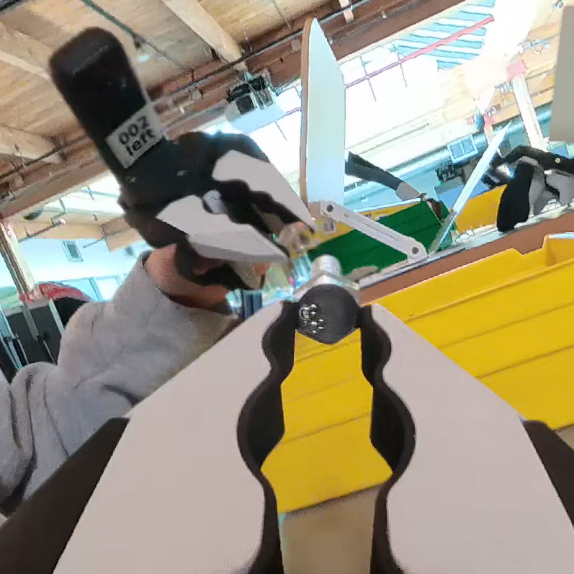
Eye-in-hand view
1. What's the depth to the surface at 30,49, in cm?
504.7 cm.
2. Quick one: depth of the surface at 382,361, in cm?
11.1 cm.
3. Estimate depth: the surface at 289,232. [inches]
13.3 in.
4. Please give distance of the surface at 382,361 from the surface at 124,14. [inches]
227.9 in.
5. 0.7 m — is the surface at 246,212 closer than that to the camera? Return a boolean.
True
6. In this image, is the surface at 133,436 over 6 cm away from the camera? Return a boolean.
True
